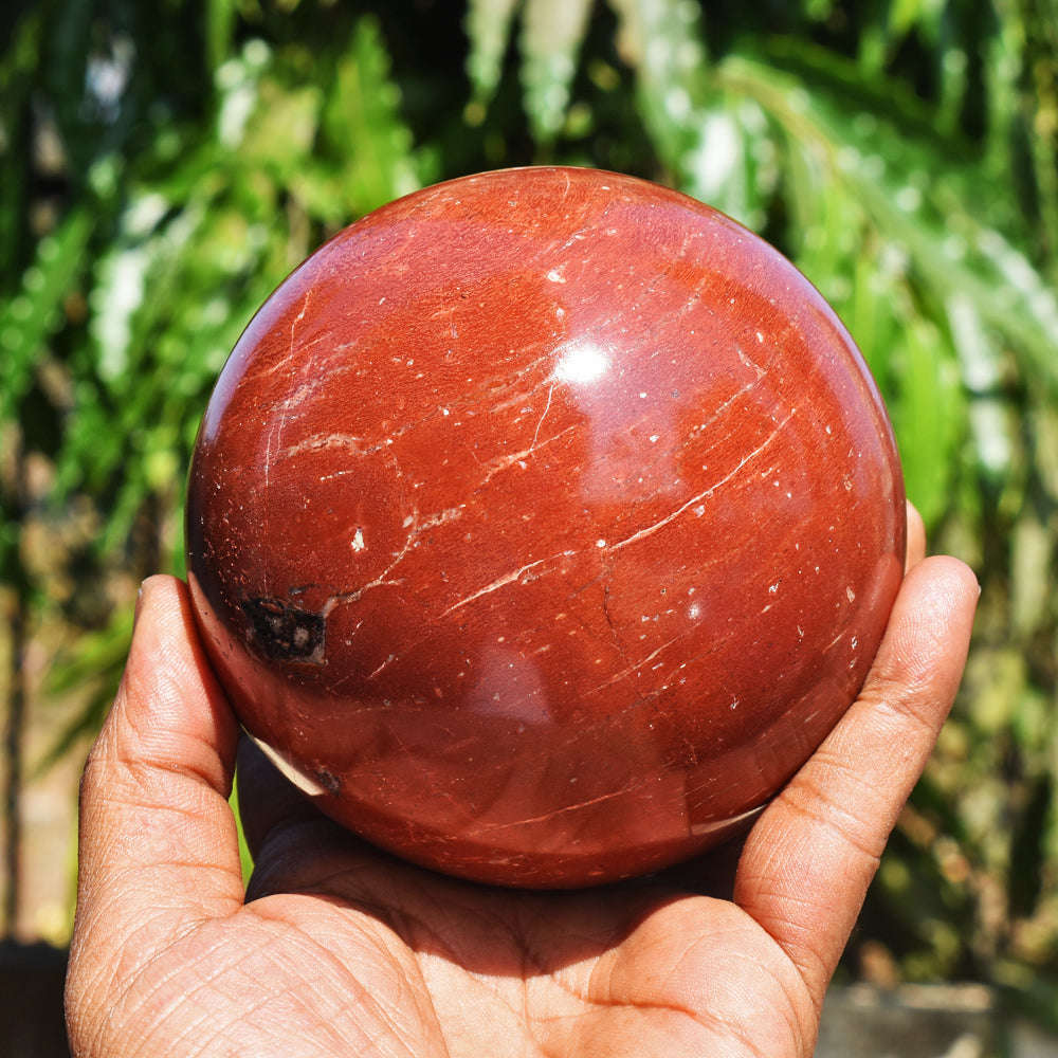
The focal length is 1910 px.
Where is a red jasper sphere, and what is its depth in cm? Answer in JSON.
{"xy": [542, 528], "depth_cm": 26.9}
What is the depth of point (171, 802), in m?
0.30
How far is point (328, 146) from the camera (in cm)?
40.2
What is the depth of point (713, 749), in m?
0.28
